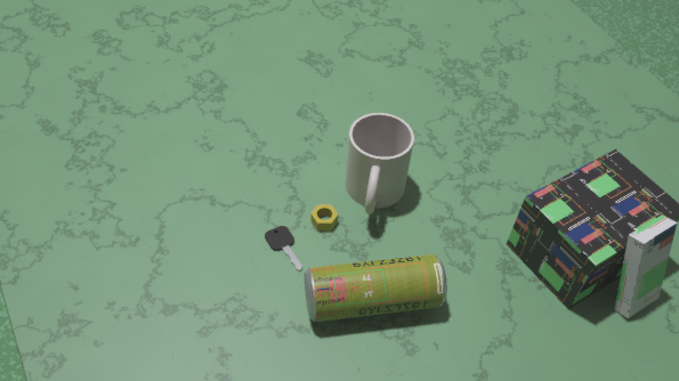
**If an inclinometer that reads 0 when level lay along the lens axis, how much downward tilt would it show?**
Approx. 49 degrees

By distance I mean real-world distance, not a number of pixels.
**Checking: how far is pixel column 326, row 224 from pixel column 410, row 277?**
Approx. 129 mm

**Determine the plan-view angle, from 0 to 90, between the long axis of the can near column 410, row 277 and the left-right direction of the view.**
Approx. 9 degrees

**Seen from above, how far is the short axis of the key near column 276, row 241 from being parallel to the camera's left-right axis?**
Approx. 33 degrees

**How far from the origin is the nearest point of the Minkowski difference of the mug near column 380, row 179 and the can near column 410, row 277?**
Approx. 62 mm

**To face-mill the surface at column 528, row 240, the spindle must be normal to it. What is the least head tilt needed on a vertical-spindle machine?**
Approx. 90 degrees

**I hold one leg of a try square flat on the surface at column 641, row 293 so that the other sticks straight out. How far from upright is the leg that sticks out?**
Approx. 73 degrees

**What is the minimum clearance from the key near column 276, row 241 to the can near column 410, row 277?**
Approx. 26 mm

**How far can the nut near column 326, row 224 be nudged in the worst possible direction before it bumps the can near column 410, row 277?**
Approx. 69 mm

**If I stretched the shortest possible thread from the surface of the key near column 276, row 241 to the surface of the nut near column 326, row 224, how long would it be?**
Approx. 28 mm

